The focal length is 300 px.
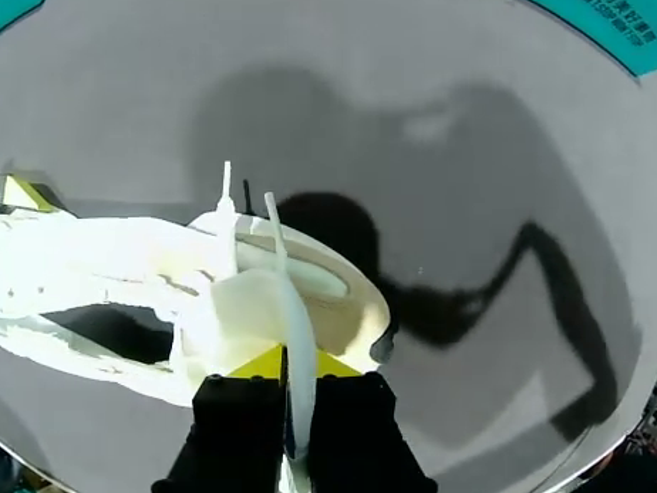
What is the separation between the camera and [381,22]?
16.7 centimetres

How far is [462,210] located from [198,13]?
232 mm

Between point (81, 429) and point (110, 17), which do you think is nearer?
point (110, 17)

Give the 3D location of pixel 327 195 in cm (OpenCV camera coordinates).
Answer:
(0.0, -3.0, 17.6)

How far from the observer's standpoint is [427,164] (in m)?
0.179

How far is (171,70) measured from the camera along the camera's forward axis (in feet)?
0.518

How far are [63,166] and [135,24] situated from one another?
0.413 feet

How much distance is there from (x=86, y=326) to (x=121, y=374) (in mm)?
63

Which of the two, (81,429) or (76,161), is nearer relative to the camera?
(76,161)

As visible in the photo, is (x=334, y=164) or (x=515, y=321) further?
(x=515, y=321)

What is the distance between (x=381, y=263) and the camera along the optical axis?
0.598 feet

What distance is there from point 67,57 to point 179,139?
6.25 inches

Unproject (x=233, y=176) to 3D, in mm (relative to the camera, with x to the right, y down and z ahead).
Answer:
(-56, -42, 170)

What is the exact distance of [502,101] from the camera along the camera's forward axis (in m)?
0.179

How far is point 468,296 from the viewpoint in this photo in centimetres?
19.0

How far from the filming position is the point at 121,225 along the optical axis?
0.156 m

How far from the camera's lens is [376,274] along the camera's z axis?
18.3cm

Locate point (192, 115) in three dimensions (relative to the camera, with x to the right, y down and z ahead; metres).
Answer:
(-0.084, -0.083, 0.163)

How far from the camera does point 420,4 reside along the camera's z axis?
16.7 cm

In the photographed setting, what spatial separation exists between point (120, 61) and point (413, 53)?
213 millimetres

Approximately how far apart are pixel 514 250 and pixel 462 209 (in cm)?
5.5
